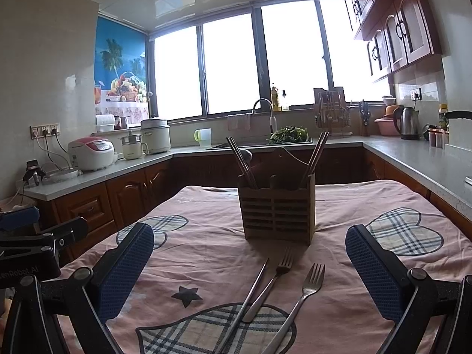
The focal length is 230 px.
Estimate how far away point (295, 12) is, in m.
2.043
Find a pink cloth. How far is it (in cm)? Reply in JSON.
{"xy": [340, 326], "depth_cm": 20.5}
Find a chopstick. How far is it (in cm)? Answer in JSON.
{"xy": [244, 307], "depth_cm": 26.6}
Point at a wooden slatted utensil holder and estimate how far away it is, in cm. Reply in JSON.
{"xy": [271, 212], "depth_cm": 43.9}
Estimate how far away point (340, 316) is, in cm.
22.0
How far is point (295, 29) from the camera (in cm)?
207.9
